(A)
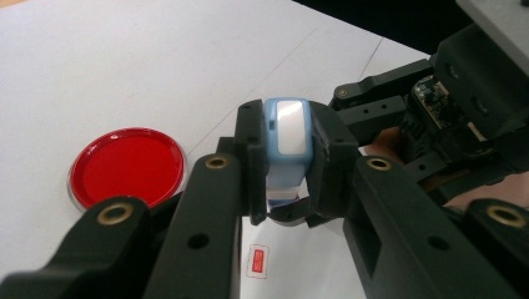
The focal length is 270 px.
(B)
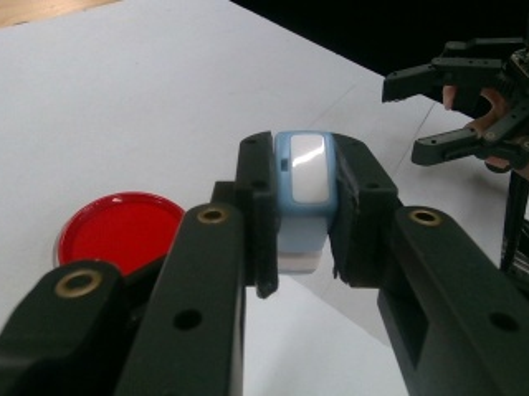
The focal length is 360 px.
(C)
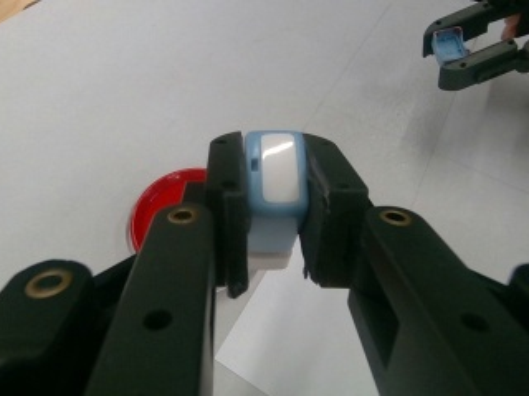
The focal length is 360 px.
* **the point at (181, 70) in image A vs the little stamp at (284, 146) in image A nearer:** The little stamp at (284, 146) in image A
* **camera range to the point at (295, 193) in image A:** 5 inches
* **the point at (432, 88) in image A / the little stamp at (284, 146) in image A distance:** 4 inches
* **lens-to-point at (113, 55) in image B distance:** 14 inches
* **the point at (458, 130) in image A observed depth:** 5 inches
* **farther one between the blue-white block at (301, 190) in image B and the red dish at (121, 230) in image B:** The red dish
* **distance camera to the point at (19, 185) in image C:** 9 inches
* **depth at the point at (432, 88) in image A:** 5 inches
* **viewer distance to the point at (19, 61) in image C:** 11 inches
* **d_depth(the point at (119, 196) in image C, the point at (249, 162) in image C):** 5 inches
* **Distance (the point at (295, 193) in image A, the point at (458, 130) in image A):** 3 inches
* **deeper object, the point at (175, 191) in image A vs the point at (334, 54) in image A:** The point at (334, 54) in image A
